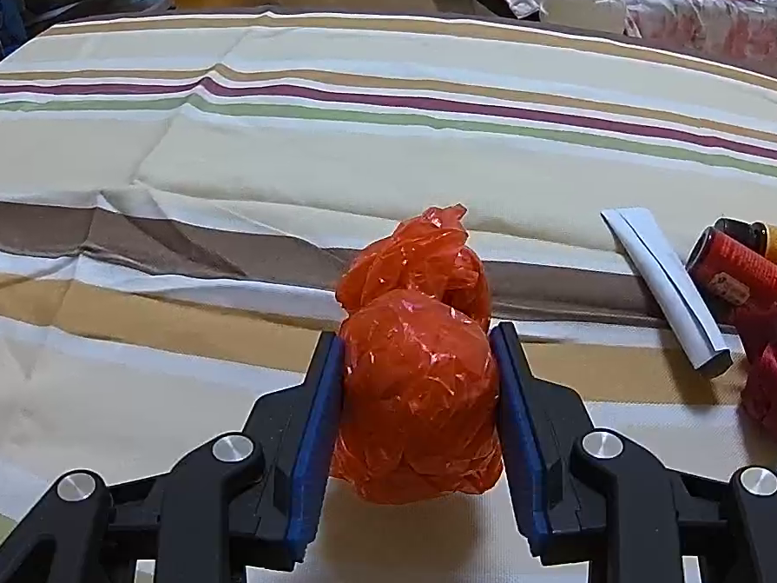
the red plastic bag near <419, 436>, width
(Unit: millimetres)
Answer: about 29 millimetres
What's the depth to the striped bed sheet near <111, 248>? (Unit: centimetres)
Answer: about 19.8 centimetres
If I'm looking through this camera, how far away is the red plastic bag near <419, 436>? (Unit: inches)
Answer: about 3.9 inches
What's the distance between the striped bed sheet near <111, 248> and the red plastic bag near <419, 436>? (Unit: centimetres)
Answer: about 16.5 centimetres
